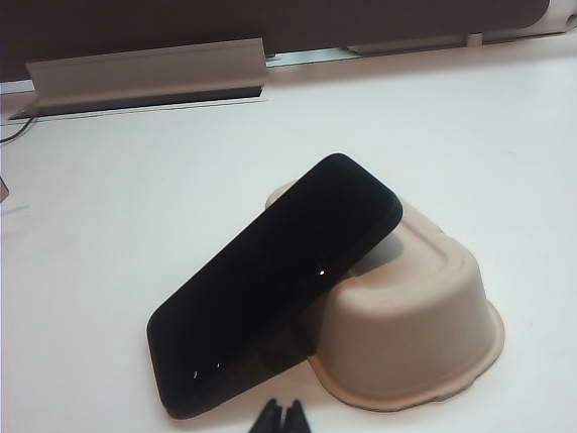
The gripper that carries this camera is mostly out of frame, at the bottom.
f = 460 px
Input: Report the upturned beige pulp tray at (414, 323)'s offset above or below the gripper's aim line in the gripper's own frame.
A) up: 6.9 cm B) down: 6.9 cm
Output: B
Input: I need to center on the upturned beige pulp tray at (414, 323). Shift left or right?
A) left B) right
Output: B
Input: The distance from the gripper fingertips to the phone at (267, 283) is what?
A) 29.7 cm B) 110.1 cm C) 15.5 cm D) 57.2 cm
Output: C
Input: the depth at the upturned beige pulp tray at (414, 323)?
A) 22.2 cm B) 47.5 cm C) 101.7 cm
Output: A
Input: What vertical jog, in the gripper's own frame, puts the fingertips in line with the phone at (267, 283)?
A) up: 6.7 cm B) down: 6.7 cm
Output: B
